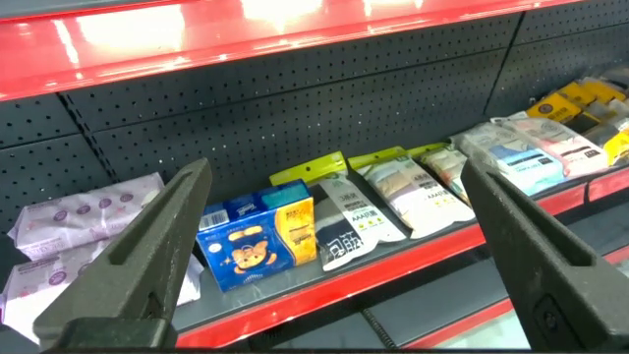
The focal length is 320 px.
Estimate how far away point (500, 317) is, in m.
0.93
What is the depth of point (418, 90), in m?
0.68
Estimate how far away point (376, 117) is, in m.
0.68
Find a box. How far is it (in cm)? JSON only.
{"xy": [257, 240], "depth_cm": 44.7}
